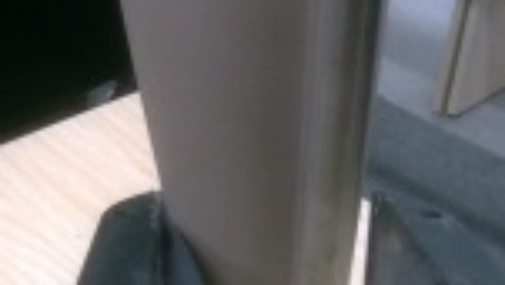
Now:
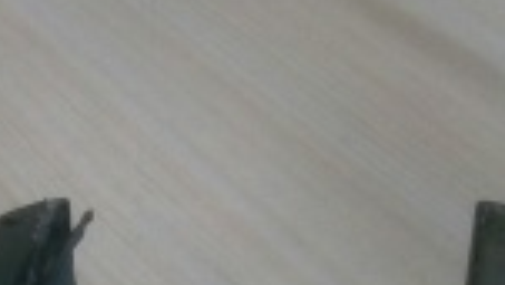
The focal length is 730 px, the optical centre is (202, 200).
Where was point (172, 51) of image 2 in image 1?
out of view
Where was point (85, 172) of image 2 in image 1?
out of view
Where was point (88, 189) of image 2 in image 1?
out of view
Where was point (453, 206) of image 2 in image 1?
out of view
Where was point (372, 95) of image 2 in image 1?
out of view
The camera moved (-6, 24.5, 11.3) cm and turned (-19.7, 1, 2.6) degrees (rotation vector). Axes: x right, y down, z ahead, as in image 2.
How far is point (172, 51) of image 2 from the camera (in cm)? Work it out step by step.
Same point in image 1: out of view, so can't triangulate
Depth ~ 20.0 cm
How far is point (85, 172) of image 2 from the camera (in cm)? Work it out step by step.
Same point in image 1: out of view, so can't triangulate
Depth ~ 17.9 cm
